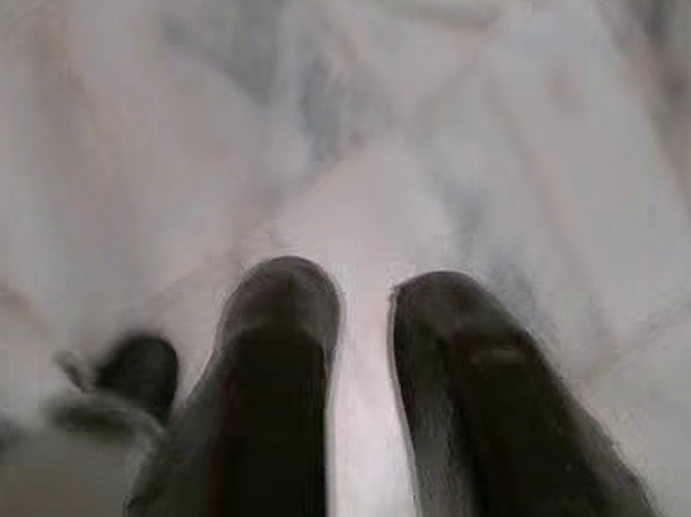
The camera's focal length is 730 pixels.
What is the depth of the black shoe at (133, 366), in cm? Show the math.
True size ≈ 6.5 cm
Edges: (109, 354), (176, 387)
Size in the image = √((176 - 109)² + (387 - 354)²) = 75 px
Depth = focal length · true size / size in the image = 730 · 6.5 / 75 = 63.3 cm
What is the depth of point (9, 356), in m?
0.623
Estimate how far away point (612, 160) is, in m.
0.663
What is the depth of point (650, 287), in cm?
66.8
